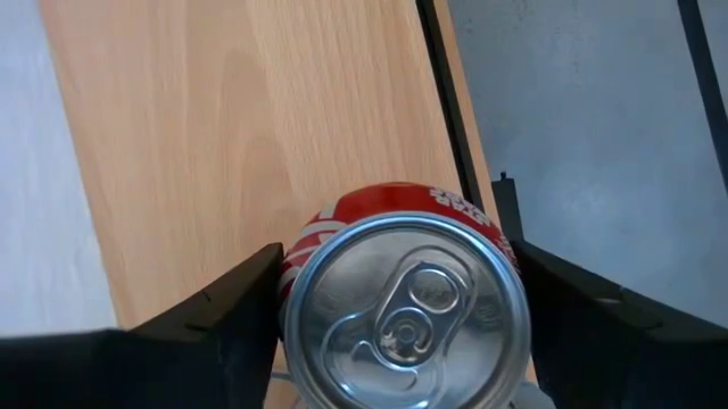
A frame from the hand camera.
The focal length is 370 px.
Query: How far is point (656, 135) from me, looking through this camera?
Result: Approximately 117 cm
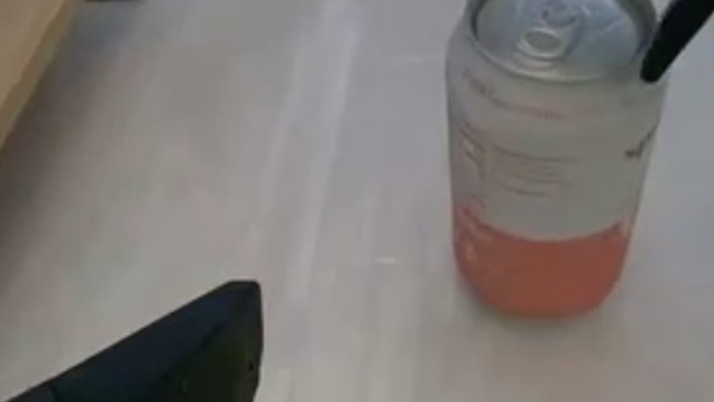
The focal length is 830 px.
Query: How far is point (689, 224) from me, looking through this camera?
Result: Approximately 33 cm
